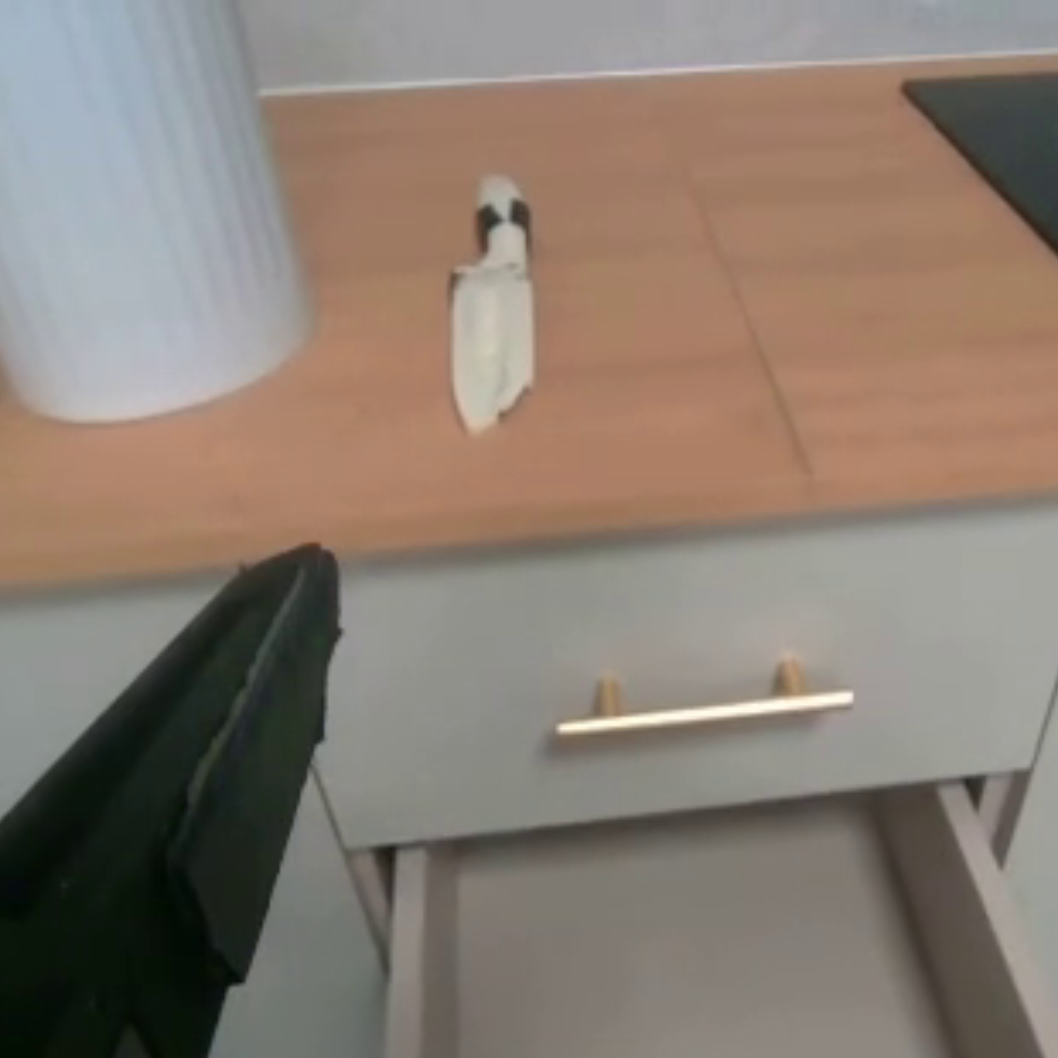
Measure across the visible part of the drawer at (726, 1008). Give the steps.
Physical size ≈ 29.5 cm
Edge pixels: (388, 1045), (1040, 974)
Apparent size = √((1040 - 388)² + (1045 - 974)²) = 656 px
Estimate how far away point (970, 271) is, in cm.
52.7
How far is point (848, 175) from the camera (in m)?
0.621
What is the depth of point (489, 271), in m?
0.510
